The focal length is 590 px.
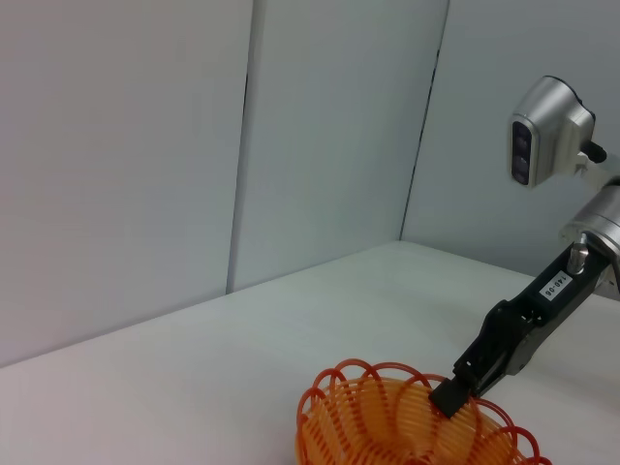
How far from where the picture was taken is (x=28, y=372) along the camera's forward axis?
420 mm

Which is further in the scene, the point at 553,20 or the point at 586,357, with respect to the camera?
the point at 553,20

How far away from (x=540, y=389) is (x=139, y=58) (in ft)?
1.38

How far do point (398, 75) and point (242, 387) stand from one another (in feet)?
1.66

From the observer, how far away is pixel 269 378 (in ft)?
1.51

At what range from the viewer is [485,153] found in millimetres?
869

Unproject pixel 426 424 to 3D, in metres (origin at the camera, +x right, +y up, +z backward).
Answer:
(0.079, -0.122, -0.382)

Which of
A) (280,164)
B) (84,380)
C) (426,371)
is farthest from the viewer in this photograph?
(280,164)

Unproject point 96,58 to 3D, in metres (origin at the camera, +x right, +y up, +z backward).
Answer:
(-0.143, 0.122, -0.412)

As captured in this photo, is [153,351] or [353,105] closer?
[153,351]

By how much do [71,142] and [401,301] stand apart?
0.40 m

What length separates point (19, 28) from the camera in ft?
1.20

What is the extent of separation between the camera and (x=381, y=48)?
726 millimetres

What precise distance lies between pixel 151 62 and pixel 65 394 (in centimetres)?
24.7

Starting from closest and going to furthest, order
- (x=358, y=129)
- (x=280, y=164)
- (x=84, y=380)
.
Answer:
(x=84, y=380), (x=280, y=164), (x=358, y=129)

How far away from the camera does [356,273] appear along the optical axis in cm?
74.2

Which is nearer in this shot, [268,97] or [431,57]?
[268,97]

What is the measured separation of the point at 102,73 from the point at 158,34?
0.187 feet

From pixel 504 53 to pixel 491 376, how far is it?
1.919 feet

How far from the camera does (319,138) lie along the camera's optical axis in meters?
0.67

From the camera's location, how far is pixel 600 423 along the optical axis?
467mm

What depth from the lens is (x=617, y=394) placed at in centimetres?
52.2

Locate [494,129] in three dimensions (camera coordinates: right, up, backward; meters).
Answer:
(0.275, 0.153, -0.857)
